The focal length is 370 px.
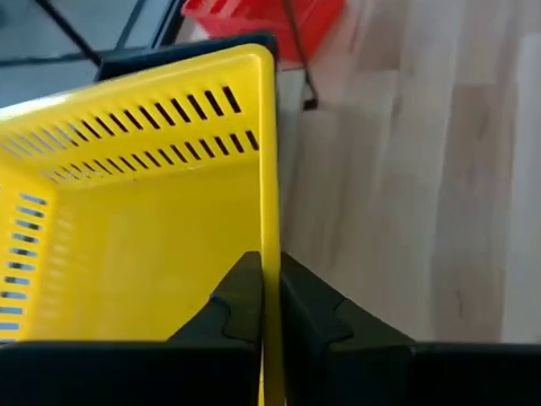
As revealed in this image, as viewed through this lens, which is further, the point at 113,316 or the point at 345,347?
the point at 113,316

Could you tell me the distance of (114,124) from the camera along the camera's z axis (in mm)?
156

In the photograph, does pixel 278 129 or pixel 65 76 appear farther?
pixel 65 76

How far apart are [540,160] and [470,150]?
4.3cm

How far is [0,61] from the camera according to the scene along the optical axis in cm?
252.3

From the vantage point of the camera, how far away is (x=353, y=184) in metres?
0.305

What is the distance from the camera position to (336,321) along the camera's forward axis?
6.6 centimetres

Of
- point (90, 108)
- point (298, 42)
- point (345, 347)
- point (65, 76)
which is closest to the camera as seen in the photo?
point (345, 347)

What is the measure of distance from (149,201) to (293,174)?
169mm

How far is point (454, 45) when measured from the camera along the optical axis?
1.075 feet

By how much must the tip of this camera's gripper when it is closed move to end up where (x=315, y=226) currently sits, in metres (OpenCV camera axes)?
(0.035, -0.001, 0.191)

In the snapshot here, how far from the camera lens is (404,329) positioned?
25.2 cm

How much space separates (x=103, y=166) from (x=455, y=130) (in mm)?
260

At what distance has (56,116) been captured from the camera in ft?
0.491

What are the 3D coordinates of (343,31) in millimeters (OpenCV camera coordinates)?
(73, -174, 376)

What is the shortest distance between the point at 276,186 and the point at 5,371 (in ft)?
0.257

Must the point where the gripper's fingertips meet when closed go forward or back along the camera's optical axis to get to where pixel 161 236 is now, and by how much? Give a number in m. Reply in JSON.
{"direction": "forward", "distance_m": 0.061}

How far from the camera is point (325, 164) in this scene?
321mm

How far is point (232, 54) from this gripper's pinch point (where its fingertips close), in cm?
7.6

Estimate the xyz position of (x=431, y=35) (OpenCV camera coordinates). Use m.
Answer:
(0.143, -0.150, 0.340)

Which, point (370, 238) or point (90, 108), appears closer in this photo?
point (90, 108)

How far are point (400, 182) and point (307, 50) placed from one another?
0.541ft

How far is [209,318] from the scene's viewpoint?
6.4 cm

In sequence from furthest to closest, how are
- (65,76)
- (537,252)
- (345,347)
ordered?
(65,76)
(537,252)
(345,347)

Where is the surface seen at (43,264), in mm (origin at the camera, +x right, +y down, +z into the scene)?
(-119, 32, 180)

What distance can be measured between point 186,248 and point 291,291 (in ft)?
0.318

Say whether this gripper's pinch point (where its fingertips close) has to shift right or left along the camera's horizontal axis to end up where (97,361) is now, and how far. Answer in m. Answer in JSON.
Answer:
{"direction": "left", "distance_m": 0.017}
